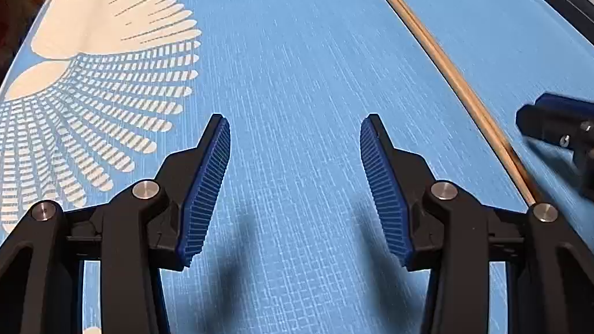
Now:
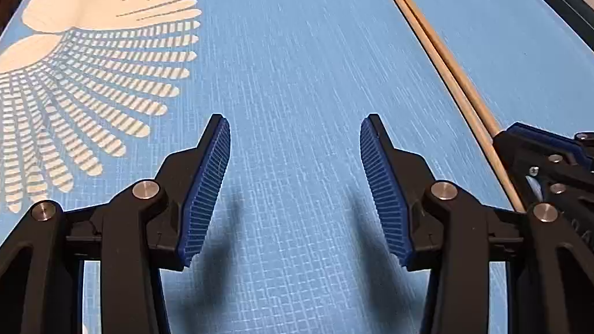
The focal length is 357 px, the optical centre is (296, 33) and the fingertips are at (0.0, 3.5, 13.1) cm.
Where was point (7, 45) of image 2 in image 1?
[18, 73]
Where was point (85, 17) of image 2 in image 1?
[91, 43]
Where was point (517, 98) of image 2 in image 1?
[512, 95]
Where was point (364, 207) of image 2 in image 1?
[364, 208]
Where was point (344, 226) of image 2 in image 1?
[341, 228]
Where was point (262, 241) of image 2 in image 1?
[264, 245]
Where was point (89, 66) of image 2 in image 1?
[97, 89]
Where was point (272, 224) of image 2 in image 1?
[273, 229]
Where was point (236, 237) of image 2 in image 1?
[239, 243]
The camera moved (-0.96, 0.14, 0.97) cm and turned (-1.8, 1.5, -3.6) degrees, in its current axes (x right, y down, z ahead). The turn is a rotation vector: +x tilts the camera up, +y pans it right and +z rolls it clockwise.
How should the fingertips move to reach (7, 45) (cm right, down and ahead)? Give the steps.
Same point in image 1: (18, 73)
Lens distortion: too large to triangulate
Estimated depth ≈ 19.1 cm
Right of the camera ≈ -20.6 cm
Down from the camera ≈ 0.9 cm
From the fingertips = (right, down, depth) − fingertips = (-20.6, 0.9, 19.1) − (0.0, 3.5, 13.1) = (-20.6, -2.6, 6.0) cm
If I closed now, would that point be between the fingertips? no
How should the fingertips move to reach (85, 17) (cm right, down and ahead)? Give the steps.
Same point in image 1: (91, 43)
Lens distortion: too large to triangulate
Estimated depth ≈ 23.1 cm
Right of the camera ≈ -15.7 cm
Down from the camera ≈ -1.2 cm
From the fingertips = (right, down, depth) − fingertips = (-15.7, -1.2, 23.1) − (0.0, 3.5, 13.1) = (-15.7, -4.7, 10.0) cm
If I closed now, would that point be between the fingertips? no
